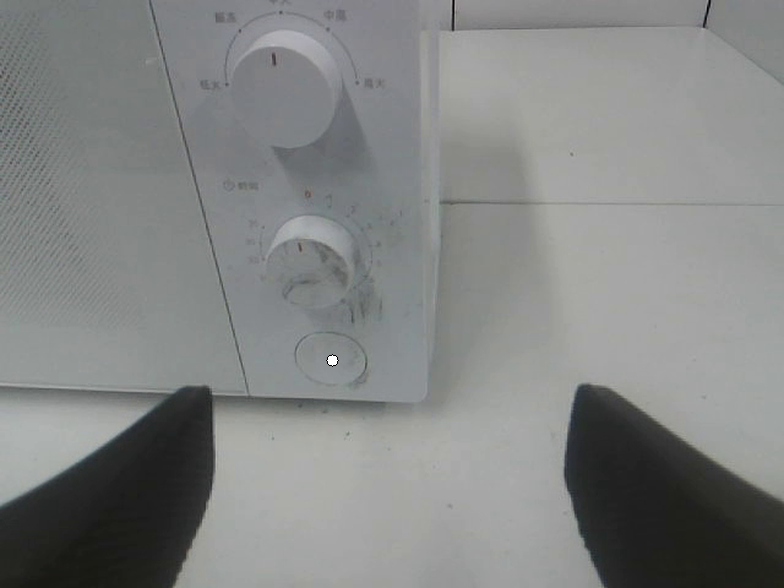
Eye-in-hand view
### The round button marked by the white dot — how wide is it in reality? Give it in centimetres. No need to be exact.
3cm

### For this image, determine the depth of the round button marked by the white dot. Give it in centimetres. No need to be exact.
30cm

